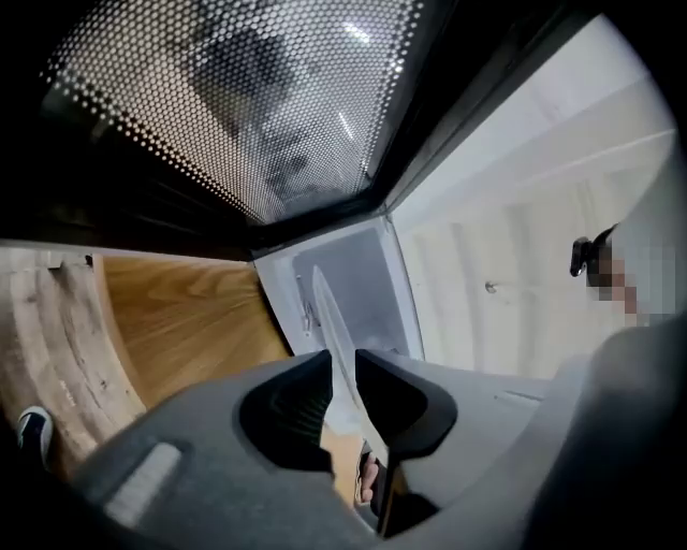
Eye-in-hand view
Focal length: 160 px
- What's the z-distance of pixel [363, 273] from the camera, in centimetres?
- 26.3 centimetres
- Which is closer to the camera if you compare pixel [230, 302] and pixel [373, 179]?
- pixel [373, 179]
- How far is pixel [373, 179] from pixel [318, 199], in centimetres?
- 5.7 centimetres
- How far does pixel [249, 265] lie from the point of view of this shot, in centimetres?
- 24.3 centimetres
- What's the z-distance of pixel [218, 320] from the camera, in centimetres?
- 14.4 centimetres
